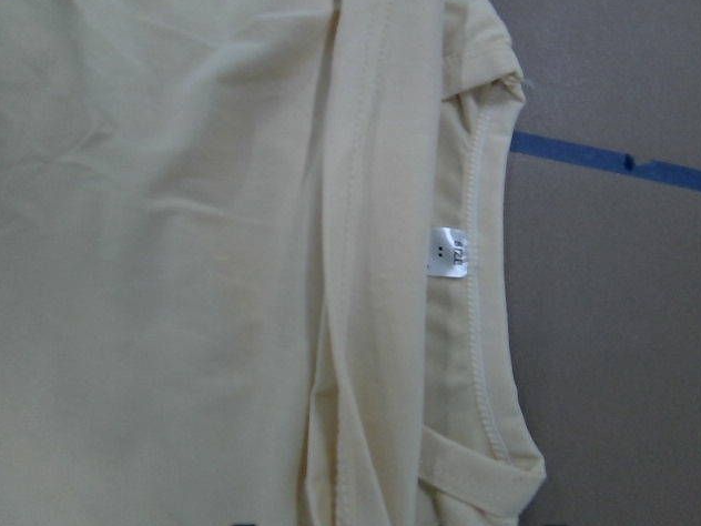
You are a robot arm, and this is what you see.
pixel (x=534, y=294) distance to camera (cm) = 21.4
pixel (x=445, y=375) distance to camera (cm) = 20.2
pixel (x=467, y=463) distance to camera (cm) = 19.4
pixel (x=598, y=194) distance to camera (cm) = 22.5
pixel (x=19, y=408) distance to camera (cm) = 18.8
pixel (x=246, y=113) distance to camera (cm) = 21.1
